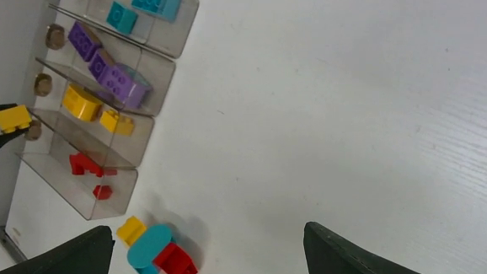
Swiping the square teal brick seen at (120, 17) away from the gripper: left or right, from the camera's view?
=> Left
Drawing a vertical line through the yellow brick seen at (13, 118), how many of the square teal brick seen at (120, 17) and the yellow brick seen at (13, 118) lie strictly to its right in the picture: one or none?
=> One
Would the yellow brick seen at (13, 118) be cut away before the middle if you cropped the photo bit by bit from its right side?
=> No
